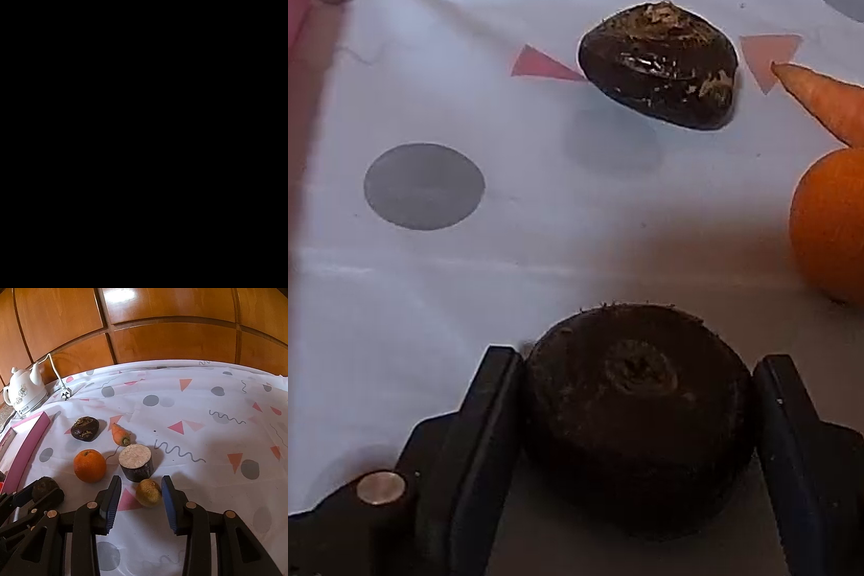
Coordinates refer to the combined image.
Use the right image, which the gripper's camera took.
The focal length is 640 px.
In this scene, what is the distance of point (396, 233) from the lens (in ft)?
0.489

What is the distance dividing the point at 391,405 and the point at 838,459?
83mm

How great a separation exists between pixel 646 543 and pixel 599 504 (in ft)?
0.047

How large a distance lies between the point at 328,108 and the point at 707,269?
0.118m

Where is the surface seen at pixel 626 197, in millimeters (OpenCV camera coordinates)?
(13, -23, 164)

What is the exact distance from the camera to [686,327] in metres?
0.118

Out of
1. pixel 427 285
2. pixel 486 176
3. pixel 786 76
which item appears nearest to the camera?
pixel 427 285

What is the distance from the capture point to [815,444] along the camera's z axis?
0.296 ft

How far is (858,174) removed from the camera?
133 mm

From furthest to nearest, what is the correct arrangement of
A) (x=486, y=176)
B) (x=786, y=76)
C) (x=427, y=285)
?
(x=786, y=76)
(x=486, y=176)
(x=427, y=285)

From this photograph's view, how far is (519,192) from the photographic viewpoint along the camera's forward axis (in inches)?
6.35

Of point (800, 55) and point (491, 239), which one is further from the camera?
point (800, 55)

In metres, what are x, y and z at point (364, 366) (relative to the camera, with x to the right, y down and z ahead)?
(-0.044, 0.017, 0.128)

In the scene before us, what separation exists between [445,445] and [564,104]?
0.120 m

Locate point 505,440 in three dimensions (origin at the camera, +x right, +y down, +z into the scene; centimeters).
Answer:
(-1.2, 2.5, 10.4)

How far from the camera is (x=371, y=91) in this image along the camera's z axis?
18.0 centimetres

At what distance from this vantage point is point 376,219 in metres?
0.151

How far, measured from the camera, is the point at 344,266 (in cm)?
14.2

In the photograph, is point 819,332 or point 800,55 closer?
point 819,332

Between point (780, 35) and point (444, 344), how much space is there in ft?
0.584

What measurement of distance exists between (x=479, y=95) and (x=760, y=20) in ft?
0.402

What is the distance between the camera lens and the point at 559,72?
0.193 m

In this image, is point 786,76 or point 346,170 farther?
point 786,76
